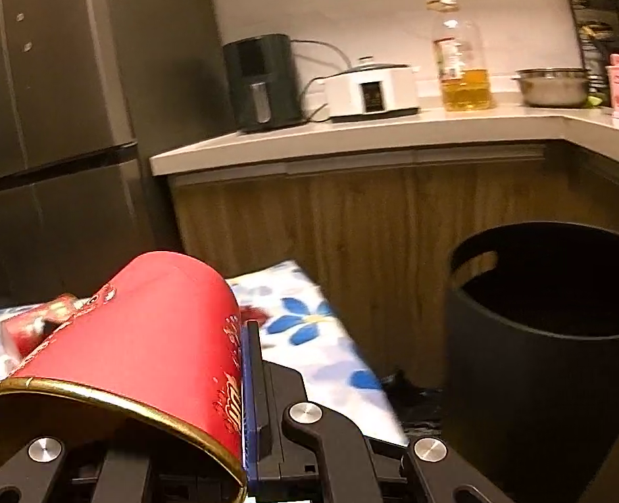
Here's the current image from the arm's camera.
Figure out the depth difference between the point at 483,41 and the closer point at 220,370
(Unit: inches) 40.9
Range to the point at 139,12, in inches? 34.2
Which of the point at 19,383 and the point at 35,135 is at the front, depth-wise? point at 19,383
